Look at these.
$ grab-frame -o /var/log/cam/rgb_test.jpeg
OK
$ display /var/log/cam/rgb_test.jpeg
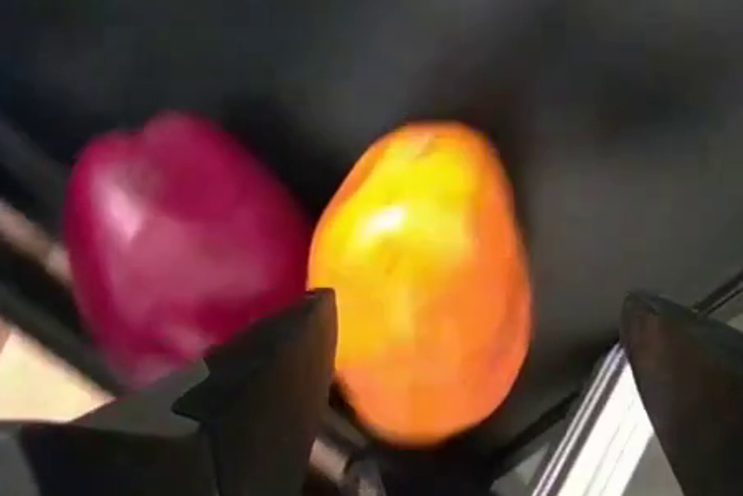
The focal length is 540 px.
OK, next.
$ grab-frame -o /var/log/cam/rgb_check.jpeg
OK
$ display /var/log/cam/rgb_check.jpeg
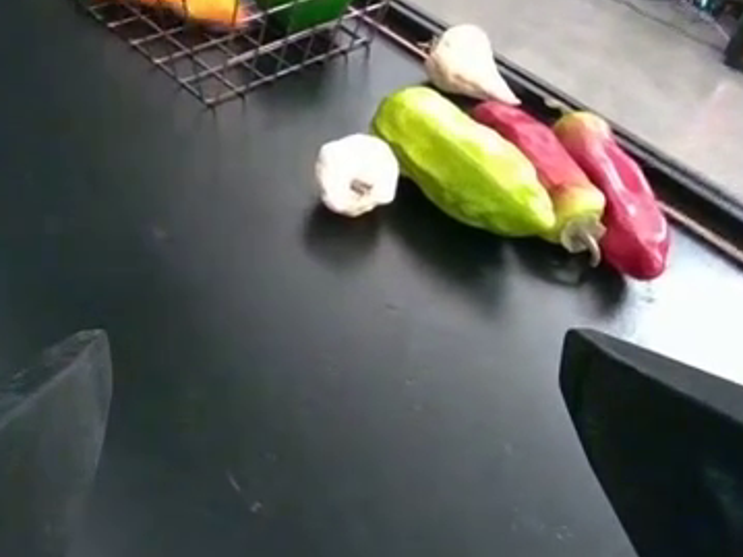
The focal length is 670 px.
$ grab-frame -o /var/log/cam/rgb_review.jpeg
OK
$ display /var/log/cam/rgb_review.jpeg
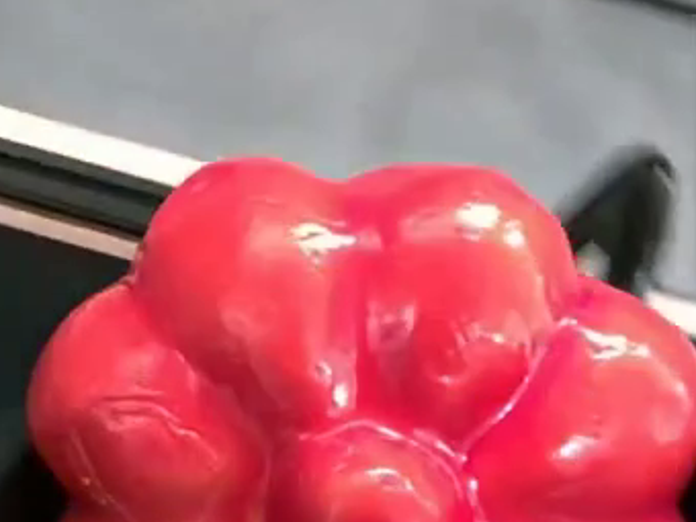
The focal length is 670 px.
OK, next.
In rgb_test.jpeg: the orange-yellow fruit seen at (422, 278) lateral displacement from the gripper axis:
15 millimetres to the left
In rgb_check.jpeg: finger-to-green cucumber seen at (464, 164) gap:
274 millimetres
